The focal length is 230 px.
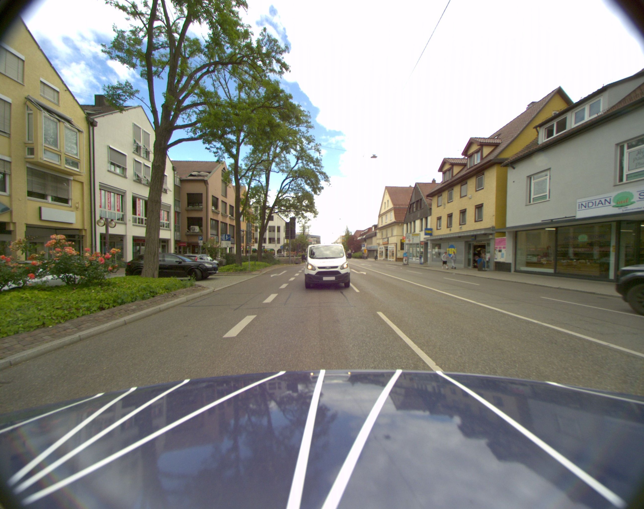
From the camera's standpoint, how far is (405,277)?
14353mm

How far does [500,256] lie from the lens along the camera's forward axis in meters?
17.5

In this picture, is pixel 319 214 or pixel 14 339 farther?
pixel 319 214

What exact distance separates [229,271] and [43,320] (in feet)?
43.9

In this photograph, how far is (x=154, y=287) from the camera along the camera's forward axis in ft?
25.4

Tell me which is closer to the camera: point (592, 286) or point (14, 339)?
point (14, 339)

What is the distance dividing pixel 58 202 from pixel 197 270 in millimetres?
11765

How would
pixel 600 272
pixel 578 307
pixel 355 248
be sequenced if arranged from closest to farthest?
pixel 578 307 < pixel 600 272 < pixel 355 248

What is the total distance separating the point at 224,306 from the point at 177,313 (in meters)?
1.32

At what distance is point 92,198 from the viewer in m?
17.4

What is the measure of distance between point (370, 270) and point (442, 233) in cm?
1173

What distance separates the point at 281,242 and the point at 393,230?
114 ft

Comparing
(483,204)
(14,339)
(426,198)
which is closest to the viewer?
(14,339)

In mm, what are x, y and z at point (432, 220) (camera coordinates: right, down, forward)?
(13671, -4543, 28224)

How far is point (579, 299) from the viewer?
8.44m

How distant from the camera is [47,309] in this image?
4806 millimetres

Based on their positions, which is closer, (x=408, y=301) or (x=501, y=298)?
(x=408, y=301)

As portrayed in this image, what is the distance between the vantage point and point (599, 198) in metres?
10.4

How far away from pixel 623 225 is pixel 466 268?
1107 cm

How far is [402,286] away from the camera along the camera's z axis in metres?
10.6

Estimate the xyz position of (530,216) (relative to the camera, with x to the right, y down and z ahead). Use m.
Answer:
(13.67, -2.65, 14.89)

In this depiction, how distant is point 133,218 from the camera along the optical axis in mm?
21583

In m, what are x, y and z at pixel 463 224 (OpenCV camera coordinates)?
(13.82, -3.26, 22.33)
